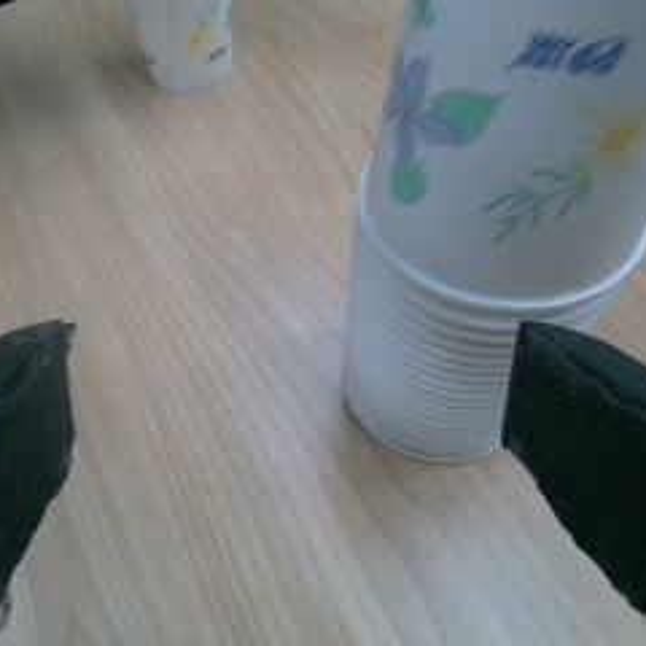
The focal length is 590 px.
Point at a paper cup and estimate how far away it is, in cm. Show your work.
Location: (184, 41)
Edges: (141, 45), (230, 45)
Size in the image = 230 - 141 = 89 px
Real size: about 5.2 cm
Depth = focal length * real size / size in the image = 590 * 5.2 / 89 = 34.5 cm
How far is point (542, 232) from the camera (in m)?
0.122
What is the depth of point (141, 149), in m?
0.340
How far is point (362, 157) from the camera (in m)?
0.315
